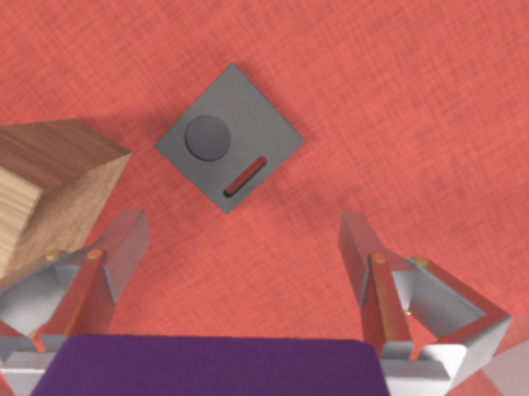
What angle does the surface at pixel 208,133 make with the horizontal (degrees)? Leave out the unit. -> 0
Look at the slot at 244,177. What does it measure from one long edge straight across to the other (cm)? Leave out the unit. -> 0.7
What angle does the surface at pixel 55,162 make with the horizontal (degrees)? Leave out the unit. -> 90
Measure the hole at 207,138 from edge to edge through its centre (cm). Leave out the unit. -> 2.9
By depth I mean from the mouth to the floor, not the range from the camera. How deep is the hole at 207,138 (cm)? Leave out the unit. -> 0.8
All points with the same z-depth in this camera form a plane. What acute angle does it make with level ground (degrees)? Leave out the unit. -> 17
